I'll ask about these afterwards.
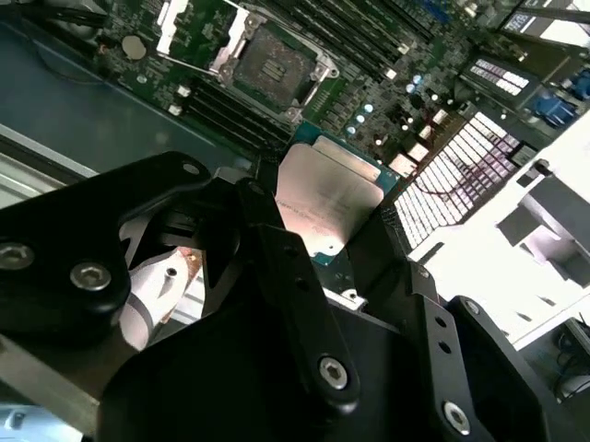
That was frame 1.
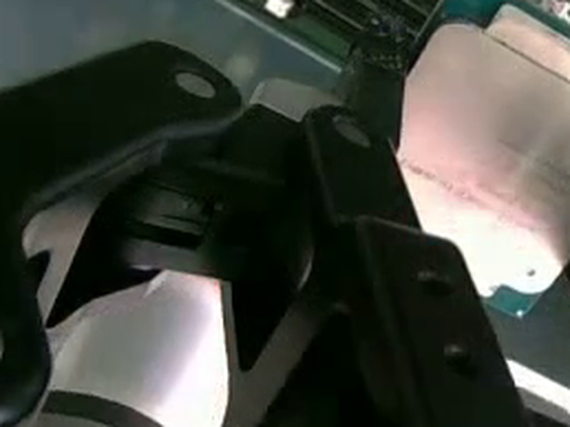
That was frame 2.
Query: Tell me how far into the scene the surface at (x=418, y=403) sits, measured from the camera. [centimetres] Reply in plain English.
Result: Along the camera's viewing axis, the surface at (x=418, y=403) is 7.1 cm out.
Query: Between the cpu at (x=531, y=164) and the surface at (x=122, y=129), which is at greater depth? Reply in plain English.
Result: As for the cpu at (x=531, y=164) and the surface at (x=122, y=129), the farther away is the cpu at (x=531, y=164).
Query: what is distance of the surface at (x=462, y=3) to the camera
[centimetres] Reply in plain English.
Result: The surface at (x=462, y=3) has a depth from the camera of 13.0 cm.
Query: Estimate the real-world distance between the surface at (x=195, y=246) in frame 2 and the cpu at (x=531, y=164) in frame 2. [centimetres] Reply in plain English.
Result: Taking depth into account, the surface at (x=195, y=246) in frame 2 and the cpu at (x=531, y=164) in frame 2 are 6.1 cm apart.
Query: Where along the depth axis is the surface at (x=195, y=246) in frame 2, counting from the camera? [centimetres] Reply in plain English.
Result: From the look of it, the surface at (x=195, y=246) in frame 2 is 10.8 cm from the camera.
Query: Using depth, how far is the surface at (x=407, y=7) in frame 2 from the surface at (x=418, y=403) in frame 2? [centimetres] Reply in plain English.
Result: The distance of the surface at (x=407, y=7) in frame 2 from the surface at (x=418, y=403) in frame 2 is about 30.7 cm.
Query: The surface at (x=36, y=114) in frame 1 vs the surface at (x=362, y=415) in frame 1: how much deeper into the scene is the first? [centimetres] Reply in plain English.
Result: Behind the surface at (x=362, y=415) in frame 1, at a greater camera distance, sits the surface at (x=36, y=114) in frame 1, by 25.7 cm.
